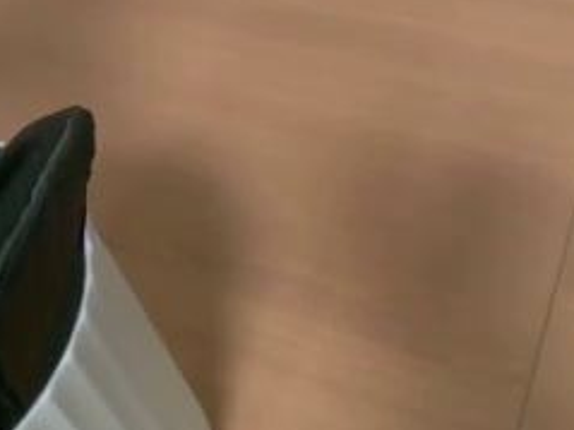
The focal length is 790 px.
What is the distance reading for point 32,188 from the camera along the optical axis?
0.10 metres

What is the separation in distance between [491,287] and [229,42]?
27.1 cm

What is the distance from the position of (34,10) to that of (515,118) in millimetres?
383

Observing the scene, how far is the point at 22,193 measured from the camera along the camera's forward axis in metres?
0.10

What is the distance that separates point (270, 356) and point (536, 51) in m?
0.29

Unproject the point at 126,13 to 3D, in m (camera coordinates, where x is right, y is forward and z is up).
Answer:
(-0.126, 0.611, 0.159)

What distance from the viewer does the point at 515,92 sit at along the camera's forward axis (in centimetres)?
52.3

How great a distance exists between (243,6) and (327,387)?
0.32m

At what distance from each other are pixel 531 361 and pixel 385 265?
96 millimetres

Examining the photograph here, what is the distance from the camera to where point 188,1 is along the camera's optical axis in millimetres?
615

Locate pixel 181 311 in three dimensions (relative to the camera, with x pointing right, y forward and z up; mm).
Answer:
(-59, 450, -52)

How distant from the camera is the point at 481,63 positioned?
54.1 centimetres

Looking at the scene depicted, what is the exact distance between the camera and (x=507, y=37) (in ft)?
1.82

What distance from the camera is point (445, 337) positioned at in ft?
1.39

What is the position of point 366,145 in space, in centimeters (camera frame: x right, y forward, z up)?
(5.1, 50.7, 4.6)

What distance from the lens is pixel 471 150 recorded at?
497 millimetres

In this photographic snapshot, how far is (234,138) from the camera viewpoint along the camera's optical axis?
1.710ft

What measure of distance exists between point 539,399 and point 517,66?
24.3cm
